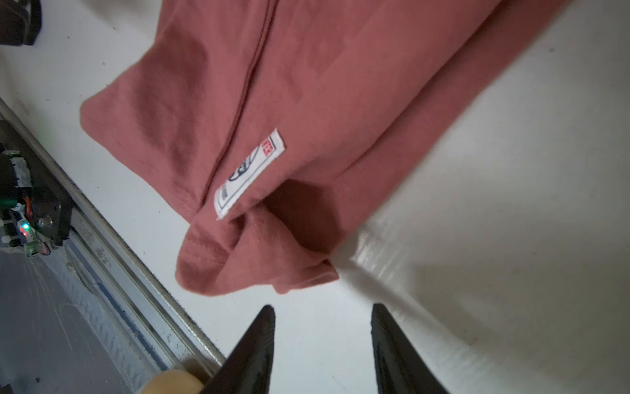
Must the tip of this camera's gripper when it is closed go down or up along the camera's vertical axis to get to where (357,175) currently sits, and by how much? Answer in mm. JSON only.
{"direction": "up", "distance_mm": 58}

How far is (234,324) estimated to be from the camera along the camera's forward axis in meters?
0.166

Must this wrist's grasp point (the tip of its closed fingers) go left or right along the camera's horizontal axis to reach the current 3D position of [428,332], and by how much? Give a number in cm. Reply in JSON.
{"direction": "right", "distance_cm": 5.4}

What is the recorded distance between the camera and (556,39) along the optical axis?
7.9 centimetres

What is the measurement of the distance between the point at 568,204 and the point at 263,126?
13.9 cm

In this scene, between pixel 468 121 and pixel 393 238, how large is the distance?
0.059 m

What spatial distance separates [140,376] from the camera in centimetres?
22.2

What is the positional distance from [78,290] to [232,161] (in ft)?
0.966

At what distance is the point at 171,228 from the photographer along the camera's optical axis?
0.607ft

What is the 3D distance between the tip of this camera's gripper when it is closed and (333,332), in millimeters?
48

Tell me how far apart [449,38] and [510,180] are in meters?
0.058

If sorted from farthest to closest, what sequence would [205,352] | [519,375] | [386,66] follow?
[205,352], [519,375], [386,66]

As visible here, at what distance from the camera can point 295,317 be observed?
0.142m

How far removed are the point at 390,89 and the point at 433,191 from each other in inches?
1.94

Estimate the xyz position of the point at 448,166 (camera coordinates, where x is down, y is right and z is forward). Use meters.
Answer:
(-0.011, 0.056, 0.098)

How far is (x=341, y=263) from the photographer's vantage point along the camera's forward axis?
125 millimetres

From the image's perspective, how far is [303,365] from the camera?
5.67 inches

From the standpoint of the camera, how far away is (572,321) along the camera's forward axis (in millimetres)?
87

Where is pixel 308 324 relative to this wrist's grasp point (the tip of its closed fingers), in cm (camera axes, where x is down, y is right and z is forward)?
(2.8, -0.7, 4.4)

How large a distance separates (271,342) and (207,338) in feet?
0.428

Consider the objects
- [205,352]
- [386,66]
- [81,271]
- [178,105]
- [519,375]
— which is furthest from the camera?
[81,271]

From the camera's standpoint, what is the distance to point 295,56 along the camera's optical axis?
0.365 ft

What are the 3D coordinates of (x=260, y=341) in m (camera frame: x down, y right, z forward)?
(0.046, -0.020, 0.073)

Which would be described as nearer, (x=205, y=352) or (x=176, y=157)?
(x=176, y=157)

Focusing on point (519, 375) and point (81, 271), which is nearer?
point (519, 375)

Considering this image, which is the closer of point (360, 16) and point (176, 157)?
point (360, 16)

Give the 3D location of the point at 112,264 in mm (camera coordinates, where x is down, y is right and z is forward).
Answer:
(71, -218, 229)
